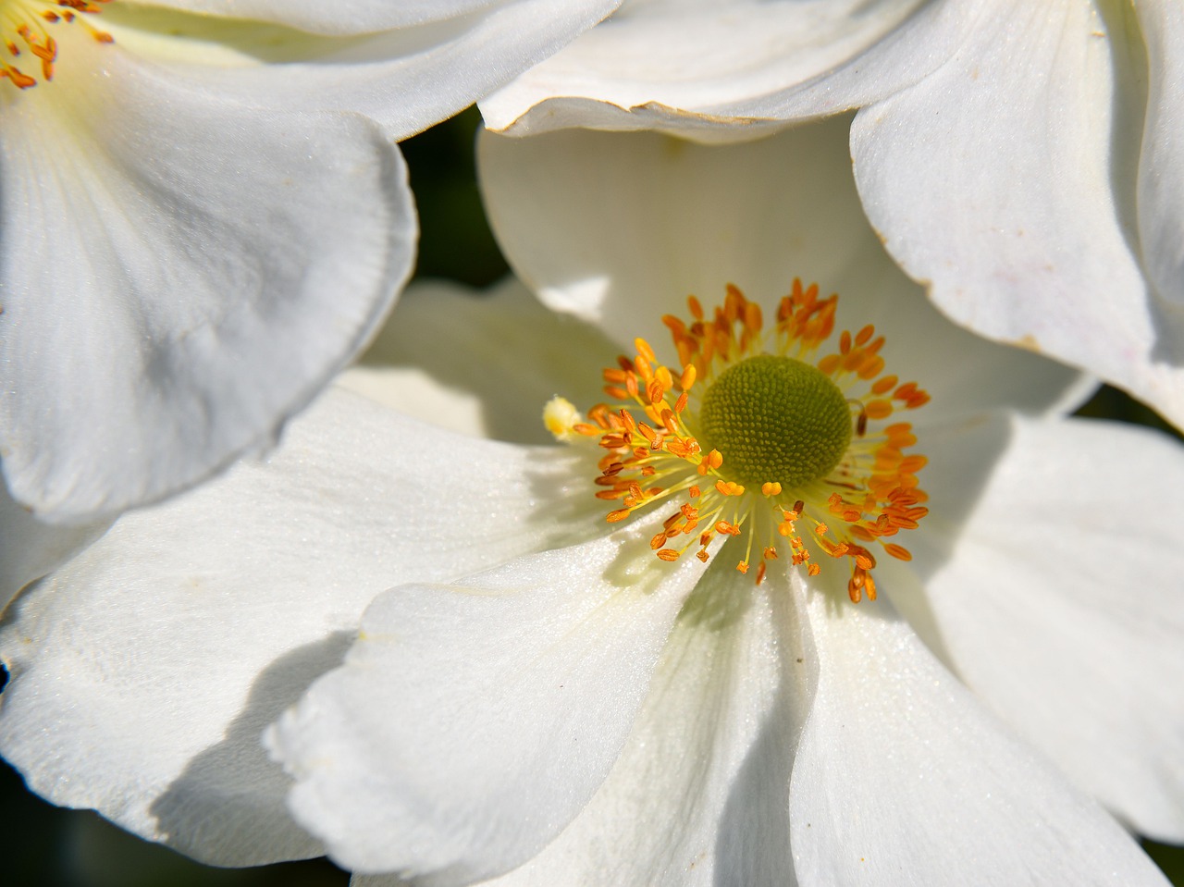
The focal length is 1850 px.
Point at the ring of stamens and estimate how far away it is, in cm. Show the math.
Pixel: (705, 476)
Edges: (548, 409), (925, 494)
Size in the image = sqrt((925 - 548)^2 + (494 - 409)^2) = 386 px
Physical size: about 2.1 cm
Distance = focal length * physical size / size in the image = 1850 * 2.1 / 386 = 10.1 cm
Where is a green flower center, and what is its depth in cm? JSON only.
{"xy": [776, 422], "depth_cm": 9.6}
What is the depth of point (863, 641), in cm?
9.6
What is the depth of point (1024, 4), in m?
0.088
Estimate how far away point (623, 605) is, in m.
0.093
